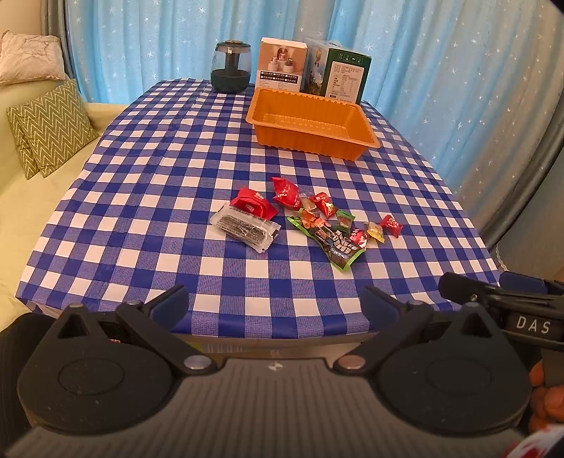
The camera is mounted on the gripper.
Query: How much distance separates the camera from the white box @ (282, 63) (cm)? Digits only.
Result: 65.0
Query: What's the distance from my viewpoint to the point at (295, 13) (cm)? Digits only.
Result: 71.5
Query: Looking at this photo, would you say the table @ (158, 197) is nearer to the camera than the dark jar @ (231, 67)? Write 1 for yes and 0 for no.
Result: 1
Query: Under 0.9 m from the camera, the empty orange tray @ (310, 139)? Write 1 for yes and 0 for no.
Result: 1
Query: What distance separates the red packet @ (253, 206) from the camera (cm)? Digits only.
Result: 37.6
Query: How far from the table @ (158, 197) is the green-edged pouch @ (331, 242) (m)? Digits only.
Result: 0.269
